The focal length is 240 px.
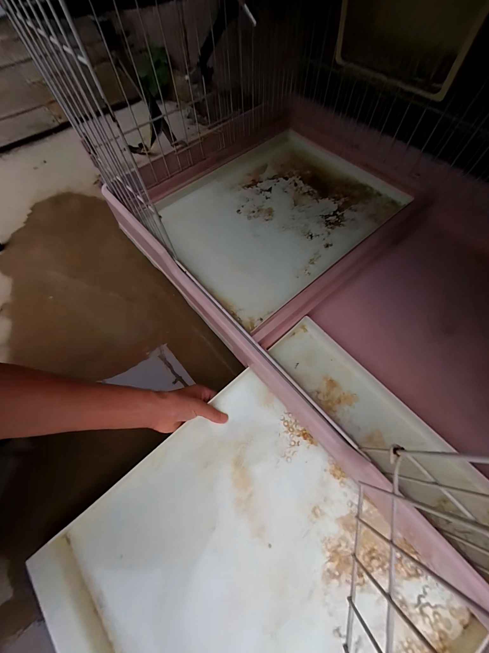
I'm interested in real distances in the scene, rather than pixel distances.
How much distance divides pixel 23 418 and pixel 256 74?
1003mm

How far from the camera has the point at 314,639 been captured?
307 millimetres

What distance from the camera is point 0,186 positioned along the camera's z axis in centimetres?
76.6

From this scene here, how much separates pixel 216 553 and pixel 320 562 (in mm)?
145

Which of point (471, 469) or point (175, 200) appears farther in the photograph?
point (175, 200)

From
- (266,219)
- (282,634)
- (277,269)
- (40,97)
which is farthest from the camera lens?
(40,97)

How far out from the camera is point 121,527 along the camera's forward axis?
0.38 meters

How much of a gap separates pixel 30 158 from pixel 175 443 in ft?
3.37

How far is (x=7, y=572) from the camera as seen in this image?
375 millimetres

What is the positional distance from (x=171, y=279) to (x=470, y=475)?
55.9 cm

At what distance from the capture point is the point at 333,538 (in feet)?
1.12

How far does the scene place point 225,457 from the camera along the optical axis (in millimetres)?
394

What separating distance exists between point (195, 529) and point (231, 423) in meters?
0.15

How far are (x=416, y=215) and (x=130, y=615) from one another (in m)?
0.87

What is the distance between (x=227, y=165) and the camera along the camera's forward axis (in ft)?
2.10

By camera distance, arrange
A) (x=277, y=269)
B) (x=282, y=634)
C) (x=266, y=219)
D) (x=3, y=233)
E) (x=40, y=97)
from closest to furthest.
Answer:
(x=282, y=634), (x=277, y=269), (x=266, y=219), (x=3, y=233), (x=40, y=97)

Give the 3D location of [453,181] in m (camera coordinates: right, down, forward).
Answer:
(0.441, -0.306, 0.514)

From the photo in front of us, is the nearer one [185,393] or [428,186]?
[185,393]

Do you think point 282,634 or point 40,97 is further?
point 40,97

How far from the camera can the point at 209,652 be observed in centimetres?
31.6

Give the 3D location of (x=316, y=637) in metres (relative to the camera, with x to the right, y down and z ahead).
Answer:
(0.090, 0.392, 0.308)

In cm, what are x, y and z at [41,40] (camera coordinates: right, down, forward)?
(-22.5, -31.6, 27.0)

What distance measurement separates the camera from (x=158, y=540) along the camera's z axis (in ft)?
1.20
